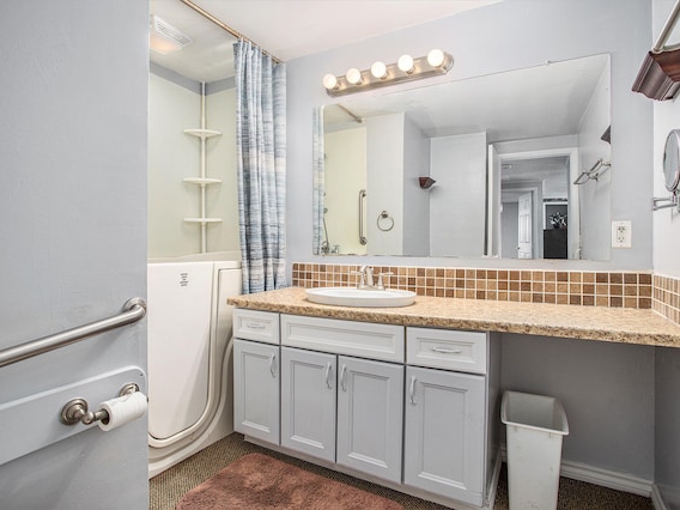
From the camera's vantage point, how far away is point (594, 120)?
1869mm

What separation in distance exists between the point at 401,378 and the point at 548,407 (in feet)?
2.67

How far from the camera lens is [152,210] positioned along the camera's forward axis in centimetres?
275

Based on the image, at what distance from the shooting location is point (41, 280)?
771 millimetres

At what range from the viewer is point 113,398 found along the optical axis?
880 millimetres

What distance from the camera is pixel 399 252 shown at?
233 centimetres

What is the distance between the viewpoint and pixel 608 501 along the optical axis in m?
1.74

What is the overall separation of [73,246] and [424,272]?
1.76m

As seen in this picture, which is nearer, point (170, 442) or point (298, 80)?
point (170, 442)

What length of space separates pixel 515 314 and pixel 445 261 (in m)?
0.60

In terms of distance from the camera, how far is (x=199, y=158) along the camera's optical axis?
122 inches

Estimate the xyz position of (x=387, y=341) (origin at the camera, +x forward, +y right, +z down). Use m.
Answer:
(1.71, 0.20, 0.38)

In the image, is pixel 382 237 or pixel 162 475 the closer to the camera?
pixel 162 475

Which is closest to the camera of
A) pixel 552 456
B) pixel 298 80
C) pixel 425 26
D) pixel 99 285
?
pixel 99 285

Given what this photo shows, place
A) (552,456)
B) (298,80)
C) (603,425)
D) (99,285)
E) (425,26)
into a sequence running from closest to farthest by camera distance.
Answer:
(99,285) < (552,456) < (603,425) < (425,26) < (298,80)

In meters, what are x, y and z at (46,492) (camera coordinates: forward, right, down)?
(0.78, -0.59, 0.47)

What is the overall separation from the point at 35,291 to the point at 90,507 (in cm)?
49

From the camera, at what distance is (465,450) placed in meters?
1.56

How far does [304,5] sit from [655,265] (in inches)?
82.7

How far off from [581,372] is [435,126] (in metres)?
1.46

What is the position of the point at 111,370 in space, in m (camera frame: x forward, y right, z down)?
(0.89, -0.52, 0.26)

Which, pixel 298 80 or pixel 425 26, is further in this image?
pixel 298 80

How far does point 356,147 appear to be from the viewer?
96.4 inches
